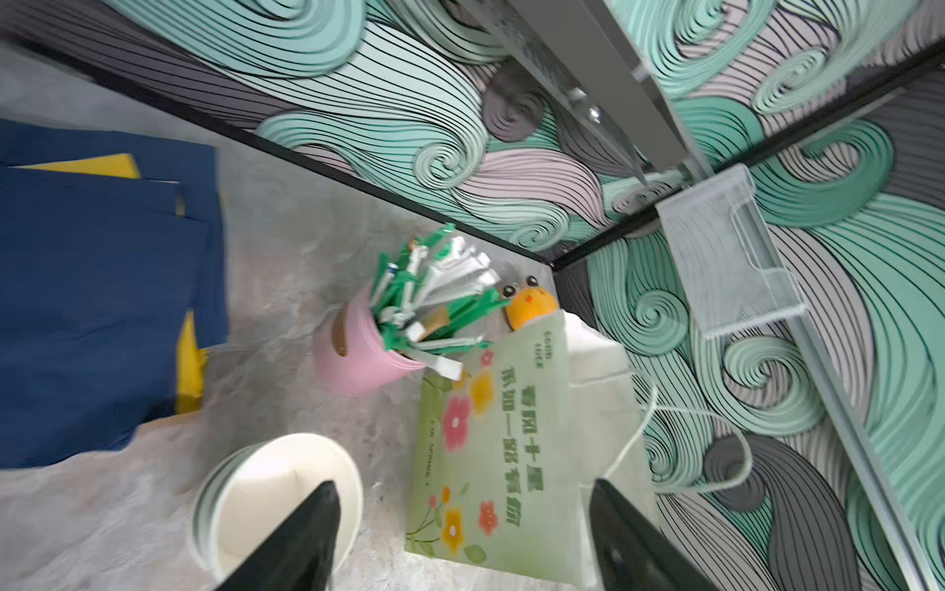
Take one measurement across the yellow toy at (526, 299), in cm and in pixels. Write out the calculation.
Physical span ≈ 9.2 cm
Opposite edges: (505, 311), (546, 290)
Span in the image = √((546 - 505)² + (311 - 290)²) = 46 px
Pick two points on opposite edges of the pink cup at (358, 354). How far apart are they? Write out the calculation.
Physical span ≈ 8.9 cm
Opposite edges: (334, 318), (380, 386)
Span in the image = √((380 - 334)² + (386 - 318)²) = 82 px
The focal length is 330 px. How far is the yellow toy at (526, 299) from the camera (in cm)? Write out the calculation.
Depth = focal length × physical span / span in the image = 330 × 9.2 / 46 = 66.0 cm
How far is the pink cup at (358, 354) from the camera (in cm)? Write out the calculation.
Depth = focal length × physical span / span in the image = 330 × 8.9 / 82 = 35.8 cm
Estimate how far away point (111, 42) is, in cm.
36.5
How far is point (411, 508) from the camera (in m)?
0.422
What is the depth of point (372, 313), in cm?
30.9
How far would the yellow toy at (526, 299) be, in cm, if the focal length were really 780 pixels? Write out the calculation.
Depth = focal length × physical span / span in the image = 780 × 9.2 / 46 = 156.0 cm
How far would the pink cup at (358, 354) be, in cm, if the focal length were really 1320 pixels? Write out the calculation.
Depth = focal length × physical span / span in the image = 1320 × 8.9 / 82 = 143.3 cm
